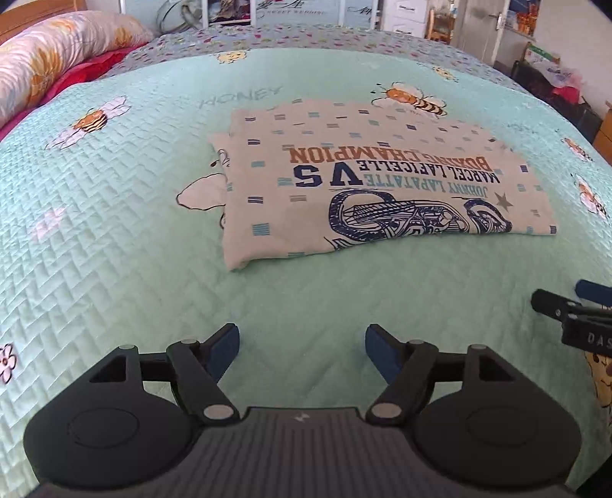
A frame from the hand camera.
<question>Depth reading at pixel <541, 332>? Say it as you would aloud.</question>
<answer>Sixteen centimetres.</answer>
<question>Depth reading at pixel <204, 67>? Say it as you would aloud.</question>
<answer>Fifty centimetres.</answer>
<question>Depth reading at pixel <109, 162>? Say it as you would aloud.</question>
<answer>Twenty-eight centimetres.</answer>
